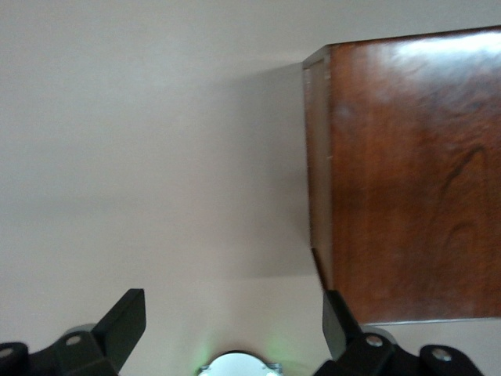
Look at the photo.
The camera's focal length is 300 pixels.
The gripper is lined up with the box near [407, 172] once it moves 18.0 cm right and 6.8 cm up.
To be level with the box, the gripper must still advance 17.4 cm.
